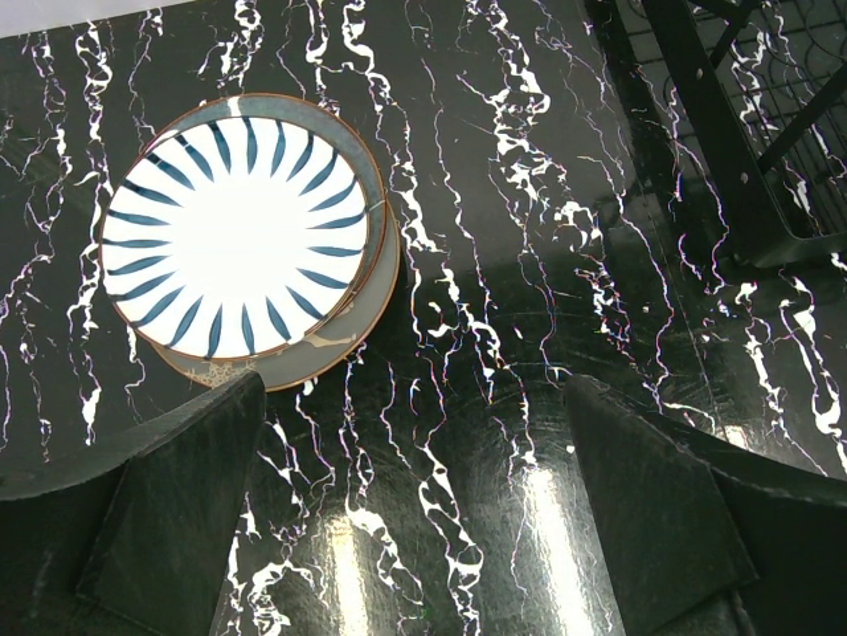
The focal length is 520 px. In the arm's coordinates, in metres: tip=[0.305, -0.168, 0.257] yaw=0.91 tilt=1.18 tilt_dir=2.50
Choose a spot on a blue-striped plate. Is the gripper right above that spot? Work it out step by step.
Blue-striped plate: at (236, 224)
Where the gripper would land: (437, 452)
Offset right in the picture ≈ -0.151 m
Offset up in the picture ≈ 0.162 m
Picture right, in the arm's axes = (cos(yaw), sin(yaw)) = (cos(0.91), sin(0.91)) = (0.614, 0.790)
Picture up, in the arm's axes = (-sin(yaw), cos(yaw)) = (-0.790, 0.614)
Move = offset right × picture right + offset up × picture up = -0.151 × (0.614, 0.790) + 0.162 × (-0.790, 0.614) = (-0.221, -0.020) m
Target = tip + move = (0.305, -0.168) + (-0.221, -0.020) = (0.084, -0.188) m
Distance to move = √((-0.221)² + (-0.020)²) = 0.222 m
Lined up (within 0.02 m)? 0.222 ≥ 0.02, so no
